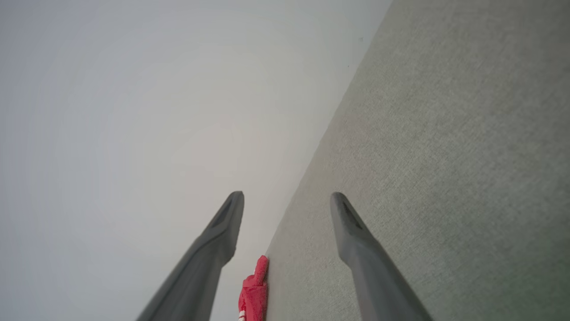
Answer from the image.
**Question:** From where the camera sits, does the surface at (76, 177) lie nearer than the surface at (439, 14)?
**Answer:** No

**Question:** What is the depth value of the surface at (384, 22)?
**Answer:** 29.3 centimeters

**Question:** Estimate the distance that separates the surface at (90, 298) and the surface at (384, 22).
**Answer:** 122.7 centimeters

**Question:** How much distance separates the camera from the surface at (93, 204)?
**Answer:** 79.9 centimeters

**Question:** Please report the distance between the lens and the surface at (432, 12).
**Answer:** 20.0 centimeters

